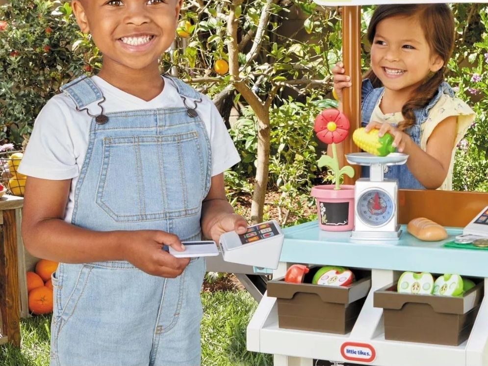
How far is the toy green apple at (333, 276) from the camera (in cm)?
202.9
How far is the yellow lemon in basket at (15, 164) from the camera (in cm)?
415.6
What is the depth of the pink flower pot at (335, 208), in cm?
220.3
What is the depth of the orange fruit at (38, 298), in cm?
422.3
